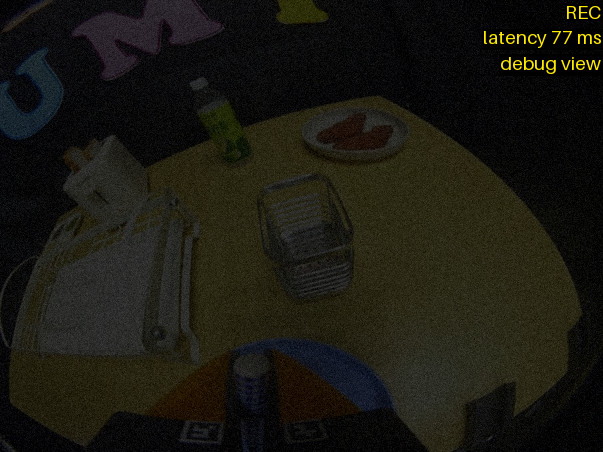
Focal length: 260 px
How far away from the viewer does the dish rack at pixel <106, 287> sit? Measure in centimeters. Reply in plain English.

Around 32.7 cm.

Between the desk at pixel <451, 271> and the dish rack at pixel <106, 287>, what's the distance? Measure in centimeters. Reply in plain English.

Close to 50.1 cm.

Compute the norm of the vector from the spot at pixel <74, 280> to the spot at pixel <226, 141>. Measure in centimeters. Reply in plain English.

I'd say 44.3 cm.

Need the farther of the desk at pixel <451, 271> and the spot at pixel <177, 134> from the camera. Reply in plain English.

It's the spot at pixel <177, 134>.

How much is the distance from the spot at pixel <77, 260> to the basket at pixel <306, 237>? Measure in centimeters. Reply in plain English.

Looks like 49.9 cm.

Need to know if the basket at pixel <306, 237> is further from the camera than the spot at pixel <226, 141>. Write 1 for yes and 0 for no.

0

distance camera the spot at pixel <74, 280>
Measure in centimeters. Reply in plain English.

Looks like 36.0 cm.

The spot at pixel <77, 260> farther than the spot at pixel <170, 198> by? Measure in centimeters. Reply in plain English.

7.8 cm.

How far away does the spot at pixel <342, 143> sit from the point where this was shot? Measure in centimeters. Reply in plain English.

Estimated at 41.8 cm.

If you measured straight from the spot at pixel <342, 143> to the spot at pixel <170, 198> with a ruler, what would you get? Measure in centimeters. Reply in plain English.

Best guess: 29.3 cm.

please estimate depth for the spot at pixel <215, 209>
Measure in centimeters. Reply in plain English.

Looks like 40.2 cm.

